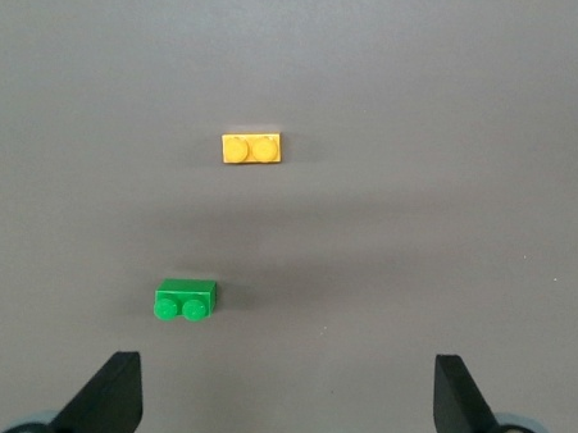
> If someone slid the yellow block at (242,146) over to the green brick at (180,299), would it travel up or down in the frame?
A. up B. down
B. down
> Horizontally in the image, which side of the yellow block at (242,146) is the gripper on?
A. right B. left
A. right
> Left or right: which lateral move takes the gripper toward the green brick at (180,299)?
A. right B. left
B. left
